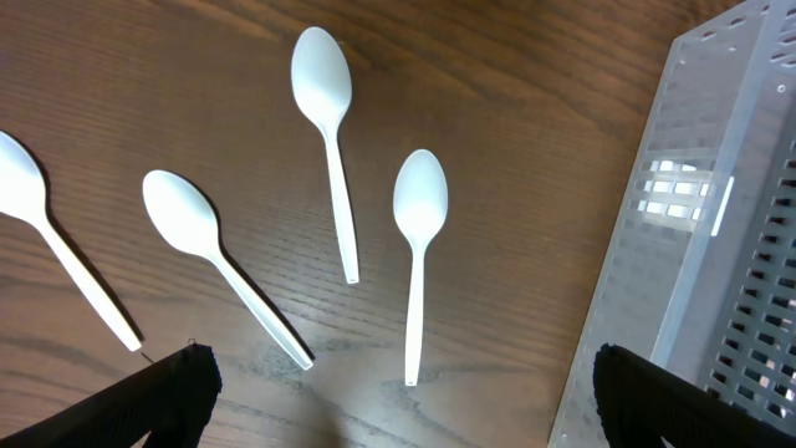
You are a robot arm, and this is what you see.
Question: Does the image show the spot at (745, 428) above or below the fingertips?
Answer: below

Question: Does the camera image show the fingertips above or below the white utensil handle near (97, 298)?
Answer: below

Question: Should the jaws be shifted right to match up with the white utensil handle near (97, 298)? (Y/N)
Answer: N

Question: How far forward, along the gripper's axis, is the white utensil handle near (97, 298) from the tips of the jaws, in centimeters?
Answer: around 14.8 cm

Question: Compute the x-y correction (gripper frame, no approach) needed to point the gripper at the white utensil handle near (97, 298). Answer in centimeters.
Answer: 20.3 cm to the left, 9.0 cm down

